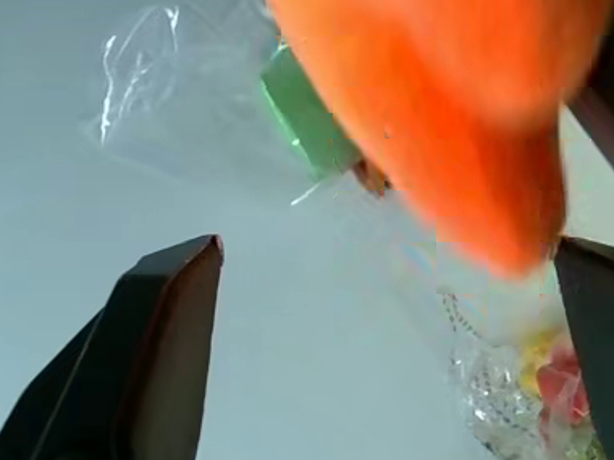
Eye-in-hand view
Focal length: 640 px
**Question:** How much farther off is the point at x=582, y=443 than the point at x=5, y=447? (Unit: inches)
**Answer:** 12.1 in.

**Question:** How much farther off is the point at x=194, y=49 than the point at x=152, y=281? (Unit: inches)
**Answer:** 16.5 in.

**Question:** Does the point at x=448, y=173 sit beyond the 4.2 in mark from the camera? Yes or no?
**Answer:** No.

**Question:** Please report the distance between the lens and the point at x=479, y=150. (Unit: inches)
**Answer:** 3.2 in.

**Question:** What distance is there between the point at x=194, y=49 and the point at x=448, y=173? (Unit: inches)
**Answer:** 17.6 in.

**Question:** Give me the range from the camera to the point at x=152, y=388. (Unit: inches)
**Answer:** 2.7 in.

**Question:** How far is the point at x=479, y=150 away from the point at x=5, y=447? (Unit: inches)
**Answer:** 2.5 in.

